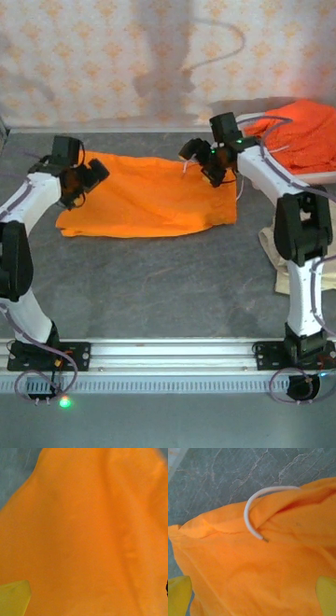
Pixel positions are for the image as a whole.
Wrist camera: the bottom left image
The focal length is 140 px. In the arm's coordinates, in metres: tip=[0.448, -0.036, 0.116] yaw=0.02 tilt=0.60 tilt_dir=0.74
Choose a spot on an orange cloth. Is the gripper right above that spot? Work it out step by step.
Orange cloth: at (97, 535)
Going straight down, the gripper lands at: (66, 556)
Offset right in the picture ≈ 0.042 m
Offset up in the picture ≈ 0.024 m
Picture right, in the arm's axes = (cos(yaw), sin(yaw)) = (cos(0.02), sin(0.02)) = (1.000, 0.020)
Picture up, in the arm's axes = (-sin(yaw), cos(yaw)) = (-0.020, 1.000)
Move = offset right × picture right + offset up × picture up = 0.042 × (1.000, 0.020) + 0.024 × (-0.020, 1.000) = (0.042, 0.025) m
Goal = tip + move = (0.448, -0.036) + (0.042, 0.025) = (0.490, -0.011) m
Length of the move = √(0.042² + 0.025²) = 0.049 m
Lined up (within 0.02 m)? 0.049 ≥ 0.02, so no
